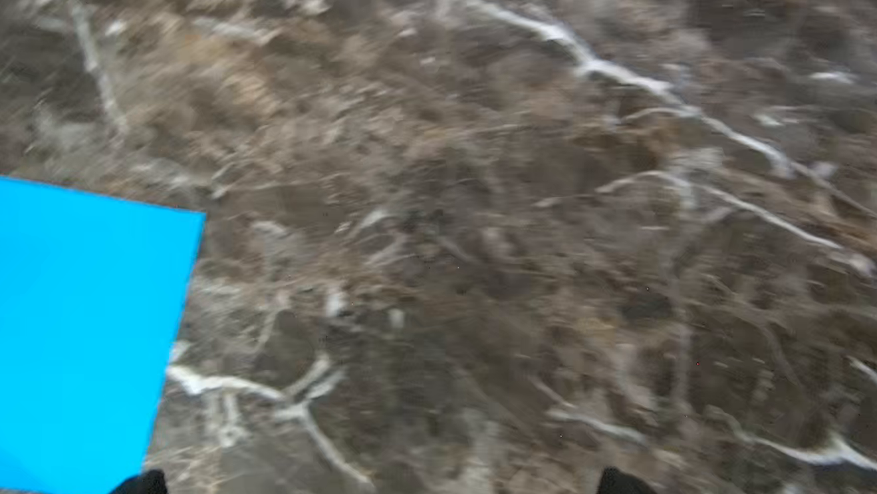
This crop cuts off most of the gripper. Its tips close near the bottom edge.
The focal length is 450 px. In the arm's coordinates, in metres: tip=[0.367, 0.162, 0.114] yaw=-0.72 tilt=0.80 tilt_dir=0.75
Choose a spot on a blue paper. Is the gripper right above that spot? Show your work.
Blue paper: pixel (11, 380)
Spot straight below the gripper: (350, 444)
Offset right in the image ~ -0.146 m
Offset up in the image ~ 0.024 m
Image right, in the arm's axes = (cos(yaw), sin(yaw)) = (cos(-0.72), sin(-0.72)) = (0.752, -0.659)
Image up, in the arm's axes = (-sin(yaw), cos(yaw)) = (0.659, 0.752)
Move = offset right * image right + offset up * image up = -0.146 * (0.752, -0.659) + 0.024 * (0.659, 0.752) = (-0.094, 0.114) m
New position = tip + move = (0.367, 0.162) + (-0.094, 0.114) = (0.273, 0.276) m
Distance to move = sqrt((-0.094)**2 + 0.114**2) = 0.148 m
Lined up (within 0.02 m)? 0.148 >= 0.02, so no
